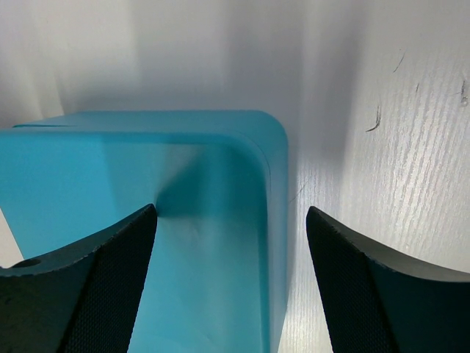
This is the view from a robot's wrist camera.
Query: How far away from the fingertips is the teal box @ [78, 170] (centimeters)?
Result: 8.6 centimeters
